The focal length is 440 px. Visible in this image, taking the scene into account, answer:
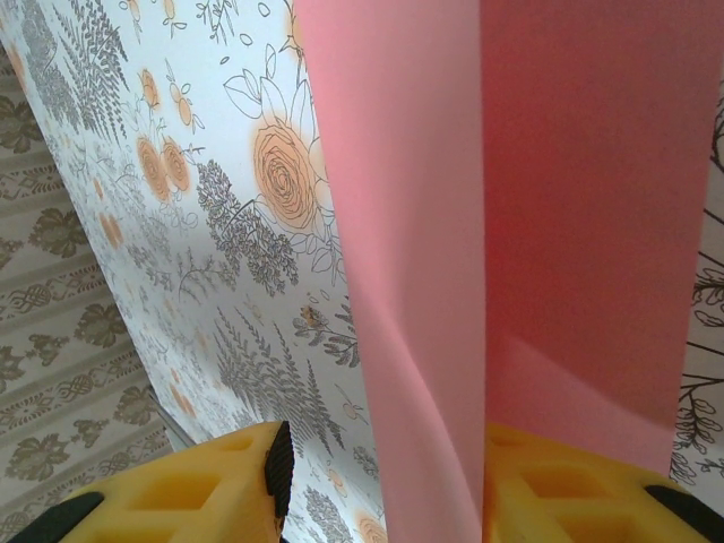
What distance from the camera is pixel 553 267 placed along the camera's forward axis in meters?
0.090

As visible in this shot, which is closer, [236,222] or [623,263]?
[623,263]

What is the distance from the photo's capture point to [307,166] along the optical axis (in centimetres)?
15.0

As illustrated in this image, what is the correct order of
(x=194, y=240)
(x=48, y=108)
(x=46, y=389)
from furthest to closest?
(x=46, y=389) > (x=48, y=108) > (x=194, y=240)

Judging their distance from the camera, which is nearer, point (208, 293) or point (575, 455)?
point (575, 455)

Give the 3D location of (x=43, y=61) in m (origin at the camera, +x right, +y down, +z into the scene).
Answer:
(-0.273, -0.178, 0.371)

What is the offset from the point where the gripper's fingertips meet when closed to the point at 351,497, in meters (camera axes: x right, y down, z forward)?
(-0.009, 0.084, 0.140)

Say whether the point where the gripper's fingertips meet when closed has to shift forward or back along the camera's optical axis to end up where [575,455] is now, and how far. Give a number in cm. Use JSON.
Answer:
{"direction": "back", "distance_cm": 2.1}

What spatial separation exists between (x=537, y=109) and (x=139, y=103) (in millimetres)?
233

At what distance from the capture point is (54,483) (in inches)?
24.36

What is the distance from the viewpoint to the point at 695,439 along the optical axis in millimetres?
88

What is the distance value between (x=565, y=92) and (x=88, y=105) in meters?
0.354

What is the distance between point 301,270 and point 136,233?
24.3cm

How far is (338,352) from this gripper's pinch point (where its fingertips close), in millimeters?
90

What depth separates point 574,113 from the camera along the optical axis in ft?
0.258

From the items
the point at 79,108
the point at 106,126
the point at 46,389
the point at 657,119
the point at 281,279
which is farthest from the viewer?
the point at 46,389

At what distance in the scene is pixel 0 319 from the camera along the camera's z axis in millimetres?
560

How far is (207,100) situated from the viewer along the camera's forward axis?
0.602ft

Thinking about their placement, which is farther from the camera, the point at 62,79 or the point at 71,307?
the point at 71,307

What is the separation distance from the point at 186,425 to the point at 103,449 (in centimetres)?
21.9

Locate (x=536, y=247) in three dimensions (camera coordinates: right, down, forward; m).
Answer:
(0.035, -0.005, 0.091)

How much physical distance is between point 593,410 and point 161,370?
1.710 feet

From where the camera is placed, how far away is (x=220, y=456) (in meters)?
0.073

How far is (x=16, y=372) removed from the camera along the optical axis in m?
0.576

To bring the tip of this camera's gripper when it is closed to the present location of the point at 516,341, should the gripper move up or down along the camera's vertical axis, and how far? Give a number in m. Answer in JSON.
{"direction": "up", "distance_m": 0.020}

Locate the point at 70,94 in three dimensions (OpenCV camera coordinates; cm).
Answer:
(-23.5, -14.1, 34.8)
